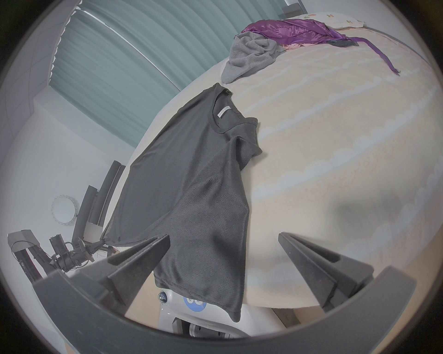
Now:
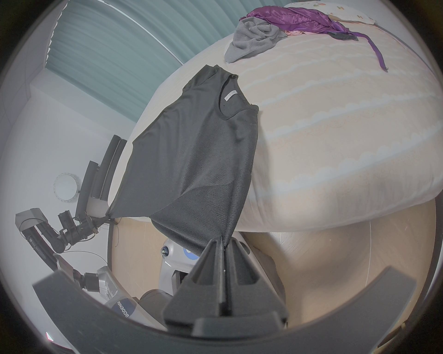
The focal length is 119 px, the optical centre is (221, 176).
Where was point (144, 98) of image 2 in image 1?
[144, 125]
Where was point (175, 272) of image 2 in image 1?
[176, 319]
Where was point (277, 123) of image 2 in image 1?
[308, 157]
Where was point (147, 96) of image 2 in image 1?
[147, 123]
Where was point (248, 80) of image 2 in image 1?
[253, 99]
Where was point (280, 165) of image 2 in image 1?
[323, 229]
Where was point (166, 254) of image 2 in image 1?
[164, 301]
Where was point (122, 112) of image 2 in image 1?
[122, 137]
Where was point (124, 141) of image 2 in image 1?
[124, 166]
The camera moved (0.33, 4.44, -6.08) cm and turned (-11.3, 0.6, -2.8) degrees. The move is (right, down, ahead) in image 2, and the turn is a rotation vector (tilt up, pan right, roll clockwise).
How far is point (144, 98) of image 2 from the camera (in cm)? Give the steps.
Match in image 1: (144, 125)
Lens distortion: too large to triangulate
Estimated depth ≈ 162.9 cm
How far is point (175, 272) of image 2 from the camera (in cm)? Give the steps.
Match in image 1: (176, 319)
Lens distortion: too large to triangulate
Estimated depth ≈ 37.8 cm
